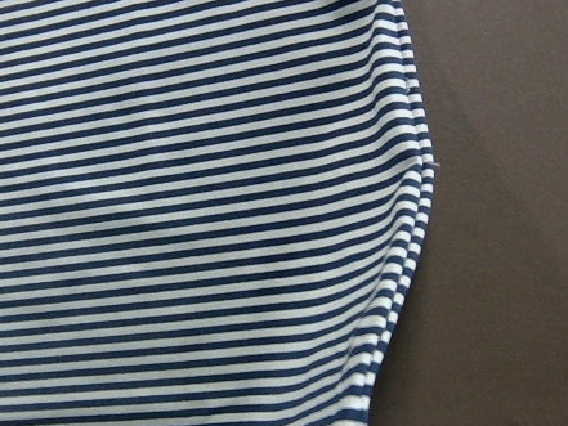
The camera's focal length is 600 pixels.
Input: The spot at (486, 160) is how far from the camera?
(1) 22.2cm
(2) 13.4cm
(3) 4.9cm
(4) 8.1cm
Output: (1)
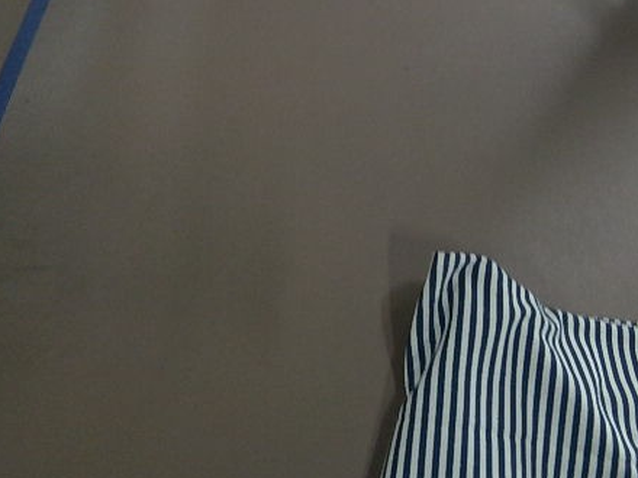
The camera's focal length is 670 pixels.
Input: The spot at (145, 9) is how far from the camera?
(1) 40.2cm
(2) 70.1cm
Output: (1)
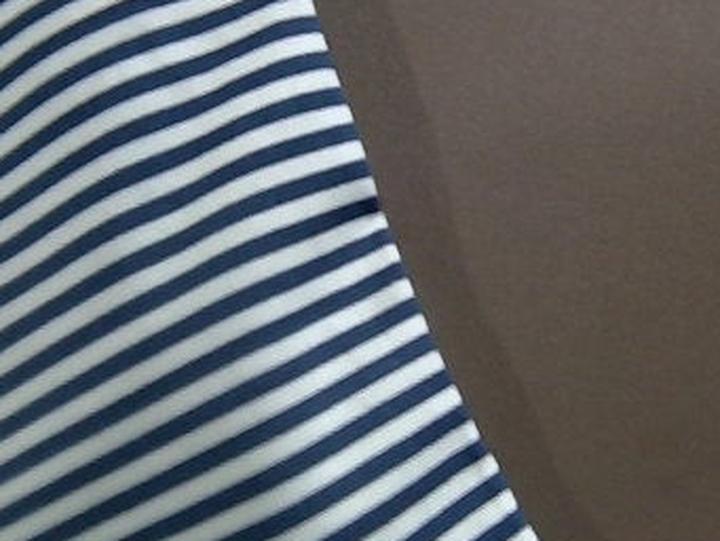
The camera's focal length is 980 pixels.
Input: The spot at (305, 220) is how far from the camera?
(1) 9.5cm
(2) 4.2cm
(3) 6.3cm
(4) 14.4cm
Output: (4)
